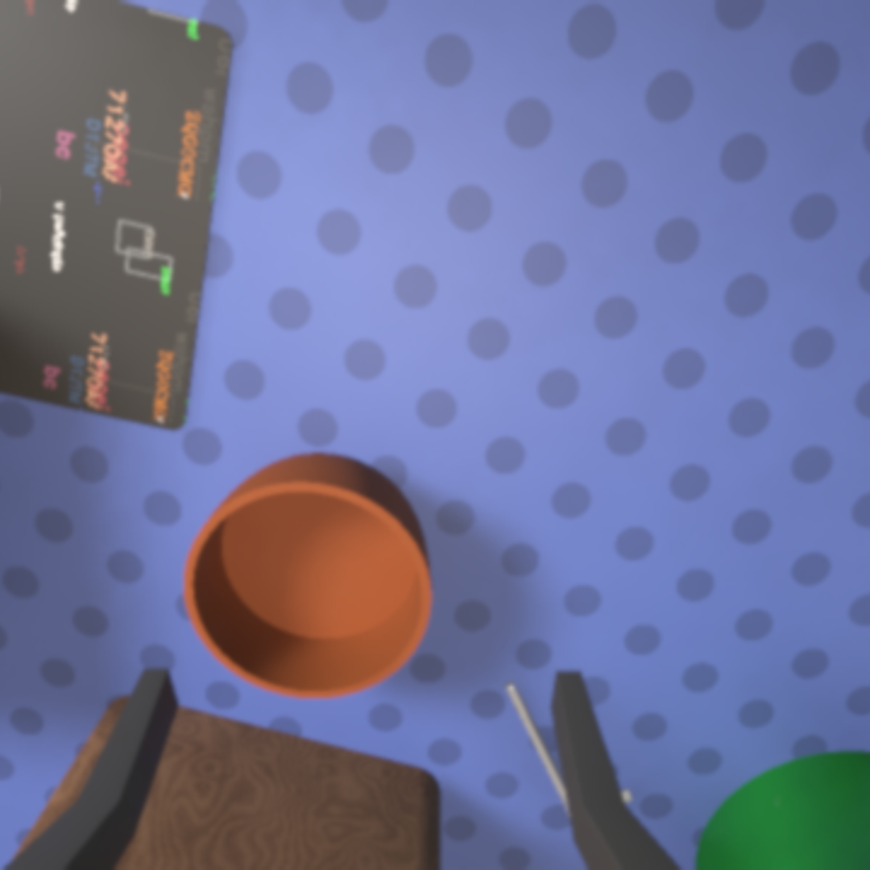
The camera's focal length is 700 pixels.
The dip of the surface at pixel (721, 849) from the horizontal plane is 74 deg.
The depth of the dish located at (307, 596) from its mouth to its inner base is 2 centimetres.
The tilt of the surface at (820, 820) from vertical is 13 deg.
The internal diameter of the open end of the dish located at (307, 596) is 5 centimetres.
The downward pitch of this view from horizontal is 71 deg.
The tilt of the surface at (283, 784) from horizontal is 90 deg.
